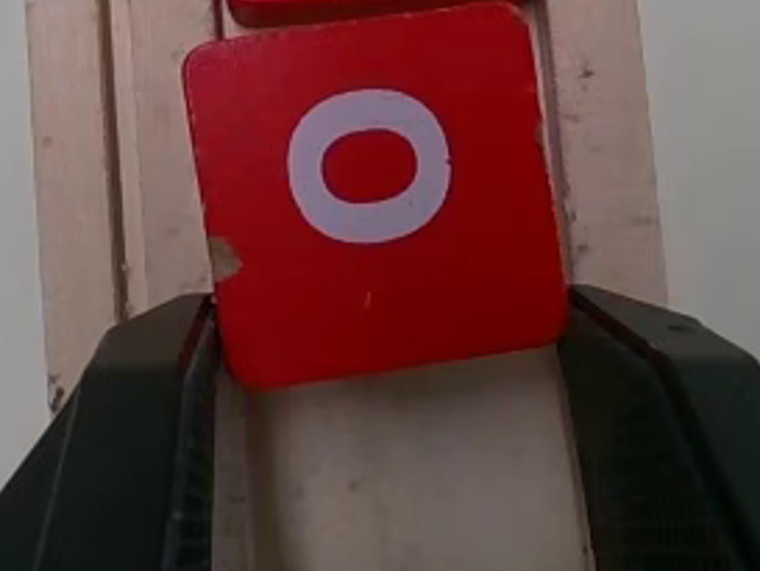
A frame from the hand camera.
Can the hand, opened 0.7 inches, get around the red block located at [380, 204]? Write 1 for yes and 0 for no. 0
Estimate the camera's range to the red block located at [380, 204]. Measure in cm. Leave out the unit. 9
